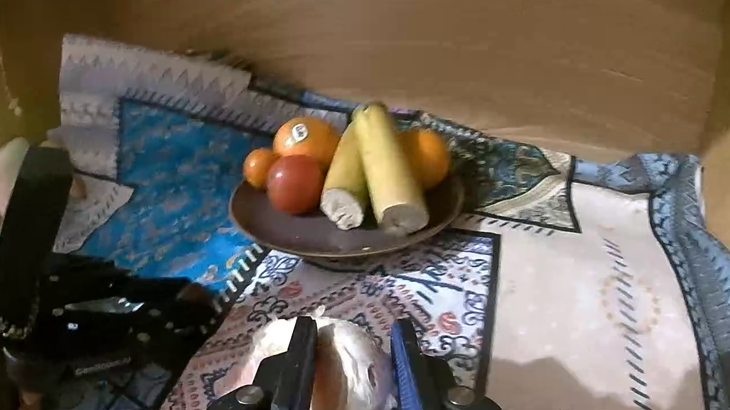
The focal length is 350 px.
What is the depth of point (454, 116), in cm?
33.4
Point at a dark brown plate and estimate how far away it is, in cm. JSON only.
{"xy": [308, 235], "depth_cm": 26.4}
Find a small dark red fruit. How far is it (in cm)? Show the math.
Position in the image: (296, 176)
Edges: (295, 155), (295, 214)
Span in the image = 214 − 155 = 59 px
Physical span ≈ 4.7 cm
Depth = focal length × physical span ÷ span in the image = 350 × 4.7 ÷ 59 = 27.9 cm
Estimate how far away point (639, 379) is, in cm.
14.7
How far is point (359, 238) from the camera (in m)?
0.257
